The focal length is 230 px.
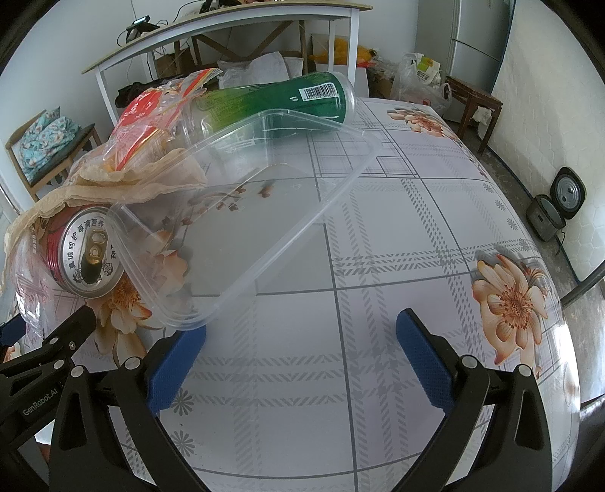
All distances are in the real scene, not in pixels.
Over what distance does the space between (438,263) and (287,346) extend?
107 millimetres

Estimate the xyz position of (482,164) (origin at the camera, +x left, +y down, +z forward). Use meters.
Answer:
(-1.163, -0.535, 1.077)

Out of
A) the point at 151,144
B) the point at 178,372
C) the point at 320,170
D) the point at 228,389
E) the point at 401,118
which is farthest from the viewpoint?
the point at 401,118

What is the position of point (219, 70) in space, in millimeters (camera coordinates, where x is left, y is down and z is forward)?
(71, -153, 148)

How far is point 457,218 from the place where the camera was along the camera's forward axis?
0.505 ft

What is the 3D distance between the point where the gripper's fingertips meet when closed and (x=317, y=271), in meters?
0.025

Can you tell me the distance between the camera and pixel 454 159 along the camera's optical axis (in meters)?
0.203

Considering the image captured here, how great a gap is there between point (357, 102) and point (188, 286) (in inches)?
12.89

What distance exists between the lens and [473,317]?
11.0cm

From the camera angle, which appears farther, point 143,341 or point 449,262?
point 449,262

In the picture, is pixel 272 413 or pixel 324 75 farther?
pixel 324 75

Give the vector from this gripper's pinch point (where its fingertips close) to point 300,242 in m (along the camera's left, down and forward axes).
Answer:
(0.002, -0.040, 0.015)

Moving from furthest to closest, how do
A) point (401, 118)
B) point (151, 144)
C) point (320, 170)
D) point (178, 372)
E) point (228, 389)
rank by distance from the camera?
point (401, 118)
point (320, 170)
point (151, 144)
point (228, 389)
point (178, 372)

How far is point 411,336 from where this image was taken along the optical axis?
0.283 ft

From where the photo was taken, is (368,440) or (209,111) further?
(209,111)

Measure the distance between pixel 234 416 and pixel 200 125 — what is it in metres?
0.188

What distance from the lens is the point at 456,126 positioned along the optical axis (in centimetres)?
131.7

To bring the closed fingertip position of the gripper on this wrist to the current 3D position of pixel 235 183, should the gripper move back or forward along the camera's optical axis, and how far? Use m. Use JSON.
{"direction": "forward", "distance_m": 0.050}

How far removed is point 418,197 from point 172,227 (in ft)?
0.633

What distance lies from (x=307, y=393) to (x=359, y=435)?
0.034 m

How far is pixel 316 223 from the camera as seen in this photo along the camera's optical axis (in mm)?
152

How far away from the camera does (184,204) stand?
0.168m

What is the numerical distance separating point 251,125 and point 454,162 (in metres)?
0.210

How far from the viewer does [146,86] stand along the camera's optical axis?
0.725 metres

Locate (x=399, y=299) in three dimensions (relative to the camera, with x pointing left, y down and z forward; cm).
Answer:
(-5.6, 2.9, 12.1)

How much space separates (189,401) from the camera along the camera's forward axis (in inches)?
3.45

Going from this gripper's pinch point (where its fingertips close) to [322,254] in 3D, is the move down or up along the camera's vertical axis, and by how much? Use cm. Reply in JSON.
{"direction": "up", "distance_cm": 3.3}
